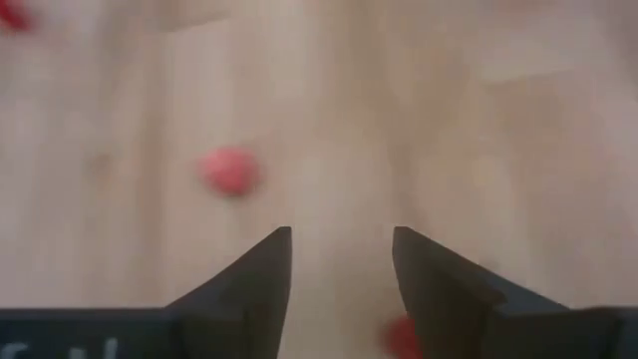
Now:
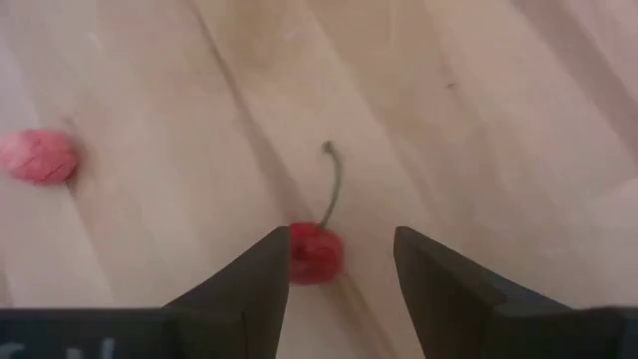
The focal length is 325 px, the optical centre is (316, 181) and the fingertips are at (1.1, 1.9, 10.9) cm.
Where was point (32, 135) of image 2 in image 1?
[227, 151]
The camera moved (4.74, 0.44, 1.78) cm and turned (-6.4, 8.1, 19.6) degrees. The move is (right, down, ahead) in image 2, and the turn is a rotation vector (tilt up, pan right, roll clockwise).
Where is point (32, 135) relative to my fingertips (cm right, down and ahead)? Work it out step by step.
Same point in image 1: (227, 151)
Lens distortion: small
Corrected for the turn = (227, 151) rotated by (6.4, -8.1, -19.6) degrees = (163, 154)
Disparity in x = 163 - 32 = 131 px
Pixels from centre = 163 - 316 = -153 px
Depth = (focal length * move right - pixels from centre * move ahead) / disparity = (325 * 4.74 - (-153) * 1.78) / 131 = (1540.5 - (-272.34)) / 131 = 1812.84 / 131 = 13.8 cm
Right of the camera = (x - centre x) * depth / focal length = (32 - 316) * 13.8 / 325 = -12.1 cm
Down from the camera = (y - centre y) * depth / focal length = (135 - 181) * 13.8 / 325 = -2.0 cm
From the fingertips = (right, down, depth) - fingertips = (-12.1, -2.0, 13.8) - (1.1, 1.9, 10.9) = (-13.2, -3.9, 2.9) cm
Between the fingers? no
